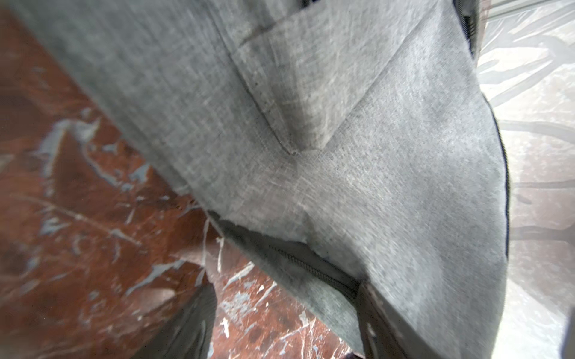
TCP lateral offset to the grey fabric at (392, 201) ... Right 6.3 centimeters
end effector approach distance the grey fabric at (392, 201) ... 3.9 centimeters
the grey fabric at (392, 201) up/down from approach axis (gripper frame) ... Up 2.2 centimeters
